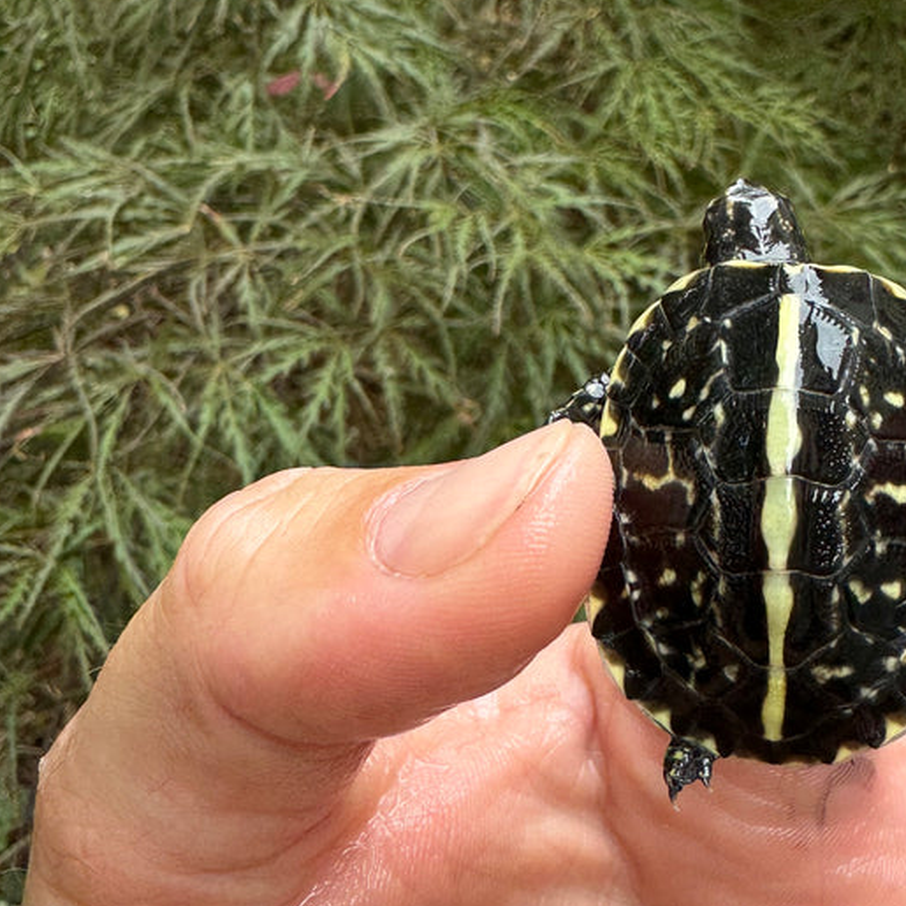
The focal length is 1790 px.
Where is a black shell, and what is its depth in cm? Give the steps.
Pixel: (785, 505)
Edges: (780, 759), (790, 211)
Apparent size = √((790 - 780)² + (759 - 211)²) = 548 px
True size ≈ 4.2 cm
Depth = focal length · true size / apparent size = 1790 · 4.2 / 548 = 13.7 cm
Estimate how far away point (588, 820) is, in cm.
13.7
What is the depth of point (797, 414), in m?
0.137
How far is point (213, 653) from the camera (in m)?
0.106
